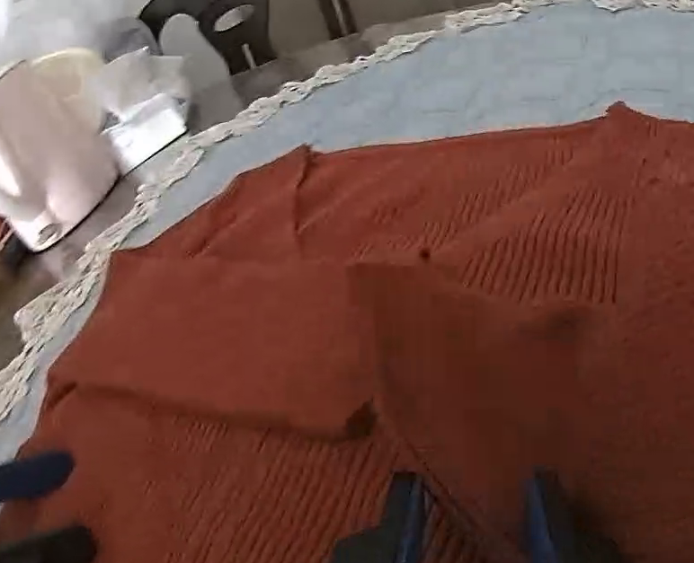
If you measured straight from the white kettle @ <25, 153> to the spot at pixel <196, 34> with a ruler, what would you get (centimeters)? Answer: ~47.5 cm
If you measured straight from the spot at pixel <619, 99> to the spot at pixel <159, 249> with a ruler, what would you get (centimeters)? Answer: ~28.5 cm
If you measured straight from the spot at pixel <24, 505> to the spot at pixel <79, 508> with a ruler, what would you get (centimeters)? Answer: ~5.4 cm
If you measured straight from the spot at pixel <339, 233> to the spot at pixel <415, 416> with a ruler, what would you get (centimeters)? Answer: ~12.7 cm
How much farther off is the spot at pixel <159, 249> than the spot at pixel <24, 505> (centimeters)? Answer: ~12.3 cm
Tell me which of the spot at pixel <196, 34> and the white kettle @ <25, 153> sits nearer to the lens. Answer: The white kettle @ <25, 153>
What depth would a depth sensor at the camera report for the spot at pixel <415, 416> (centimeters)? Answer: ~14.5 cm
